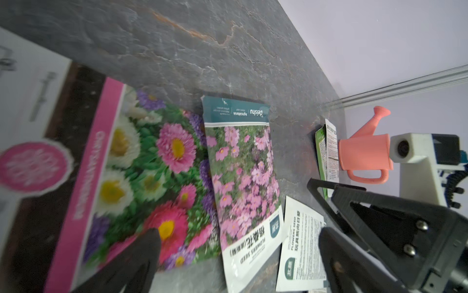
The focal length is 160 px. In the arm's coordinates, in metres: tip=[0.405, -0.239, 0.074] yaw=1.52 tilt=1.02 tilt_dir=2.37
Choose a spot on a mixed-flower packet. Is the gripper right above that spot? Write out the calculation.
Mixed-flower packet: at (151, 157)
Going straight down, the gripper lands at: (186, 223)
Error right in the picture ~ -0.031 m
Error up in the picture ~ 0.045 m
Picture right, in the arm's axes = (cos(yaw), sin(yaw)) = (cos(1.52), sin(1.52)) = (0.051, 0.999)
Picture up, in the arm's axes = (-sin(yaw), cos(yaw)) = (-0.999, 0.051)
Move = error right * picture right + error up * picture up = -0.031 * (0.051, 0.999) + 0.045 * (-0.999, 0.051) = (-0.047, -0.029) m
New position = tip + move = (0.405, -0.239) + (-0.047, -0.029) = (0.358, -0.268) m
Length of the move = sqrt((-0.047)**2 + (-0.029)**2) = 0.055 m
Lined up (within 0.02 m)? 0.055 >= 0.02, so no
